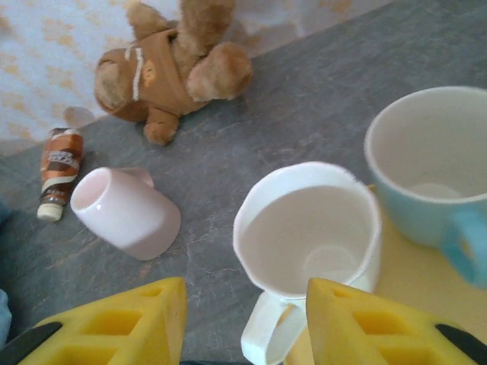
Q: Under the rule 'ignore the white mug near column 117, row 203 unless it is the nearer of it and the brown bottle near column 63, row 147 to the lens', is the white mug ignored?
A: no
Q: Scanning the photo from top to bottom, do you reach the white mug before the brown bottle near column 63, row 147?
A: no
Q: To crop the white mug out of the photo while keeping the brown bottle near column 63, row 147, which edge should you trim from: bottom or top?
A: bottom
